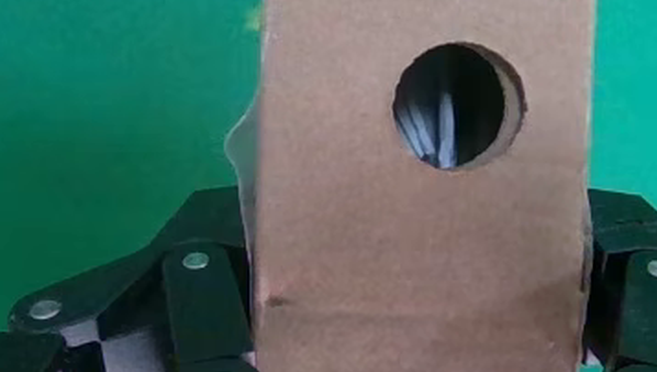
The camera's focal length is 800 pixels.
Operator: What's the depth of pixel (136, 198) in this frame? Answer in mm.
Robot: Approximately 400 mm.
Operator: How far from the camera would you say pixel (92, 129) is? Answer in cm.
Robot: Estimated at 39.5 cm.
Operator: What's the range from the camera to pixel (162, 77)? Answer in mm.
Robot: Maybe 393 mm.
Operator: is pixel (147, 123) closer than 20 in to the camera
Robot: Yes.
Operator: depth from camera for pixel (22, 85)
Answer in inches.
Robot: 15.5 in or so.
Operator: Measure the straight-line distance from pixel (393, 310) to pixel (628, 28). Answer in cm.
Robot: About 33.1 cm.
